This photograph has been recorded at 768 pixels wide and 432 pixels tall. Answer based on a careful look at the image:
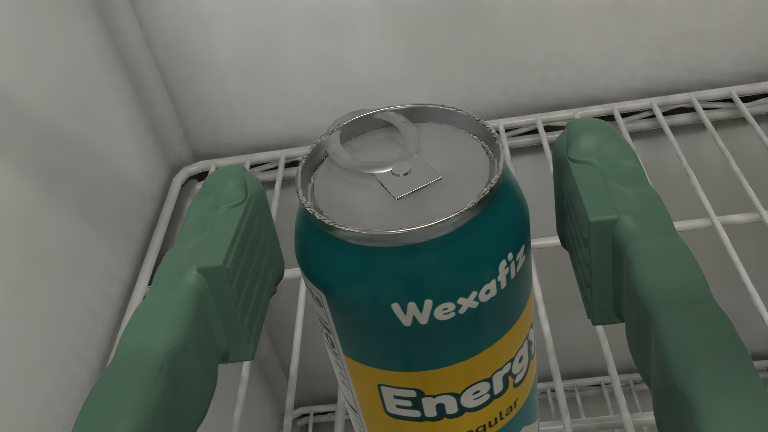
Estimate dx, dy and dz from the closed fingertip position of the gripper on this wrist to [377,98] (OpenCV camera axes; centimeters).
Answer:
(-1.0, -6.1, 21.7)

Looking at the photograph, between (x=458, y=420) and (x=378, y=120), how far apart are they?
72 millimetres

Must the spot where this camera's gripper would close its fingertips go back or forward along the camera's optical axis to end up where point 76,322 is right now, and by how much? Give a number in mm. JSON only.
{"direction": "forward", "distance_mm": 116}

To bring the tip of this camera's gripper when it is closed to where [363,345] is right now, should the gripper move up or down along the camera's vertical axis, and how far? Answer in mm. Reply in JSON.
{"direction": "down", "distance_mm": 30}

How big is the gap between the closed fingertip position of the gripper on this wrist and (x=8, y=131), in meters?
0.170

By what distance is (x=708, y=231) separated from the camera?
0.457 meters

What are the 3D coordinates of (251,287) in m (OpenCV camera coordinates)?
(-0.029, 0.015, 0.157)

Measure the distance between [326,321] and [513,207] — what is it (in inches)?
1.88

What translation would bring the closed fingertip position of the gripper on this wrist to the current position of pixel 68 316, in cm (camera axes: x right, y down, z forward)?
(-13.1, 4.2, 11.1)

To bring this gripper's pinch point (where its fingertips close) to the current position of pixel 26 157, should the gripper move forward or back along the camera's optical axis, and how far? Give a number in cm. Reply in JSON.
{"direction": "forward", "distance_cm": 9.6}

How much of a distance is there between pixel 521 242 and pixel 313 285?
1.75 inches

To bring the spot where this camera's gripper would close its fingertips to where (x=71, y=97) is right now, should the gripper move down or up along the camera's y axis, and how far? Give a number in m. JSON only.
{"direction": "up", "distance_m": 0.048}

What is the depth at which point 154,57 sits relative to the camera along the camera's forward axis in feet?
1.239

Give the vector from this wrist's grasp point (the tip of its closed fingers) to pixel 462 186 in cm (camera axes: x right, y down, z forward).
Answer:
(0.9, -0.4, -2.9)

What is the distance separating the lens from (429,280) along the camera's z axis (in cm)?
14.2

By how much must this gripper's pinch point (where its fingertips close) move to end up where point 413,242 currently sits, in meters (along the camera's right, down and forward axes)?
(-0.001, 0.007, -0.038)

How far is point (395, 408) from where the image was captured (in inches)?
6.62

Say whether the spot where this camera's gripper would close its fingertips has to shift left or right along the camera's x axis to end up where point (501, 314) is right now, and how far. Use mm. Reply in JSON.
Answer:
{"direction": "right", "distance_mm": 18}

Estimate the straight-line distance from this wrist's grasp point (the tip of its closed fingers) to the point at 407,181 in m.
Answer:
0.027

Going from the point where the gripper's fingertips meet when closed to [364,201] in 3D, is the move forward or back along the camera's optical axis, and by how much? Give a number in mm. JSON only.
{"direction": "back", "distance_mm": 27}
